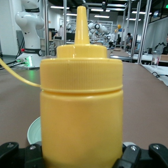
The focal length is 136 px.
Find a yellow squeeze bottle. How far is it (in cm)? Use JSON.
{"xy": [81, 105], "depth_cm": 7.7}
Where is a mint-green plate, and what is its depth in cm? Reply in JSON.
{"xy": [33, 131], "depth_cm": 35.0}
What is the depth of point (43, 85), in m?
0.087
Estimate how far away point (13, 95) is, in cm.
58.4
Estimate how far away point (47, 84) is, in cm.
8.4
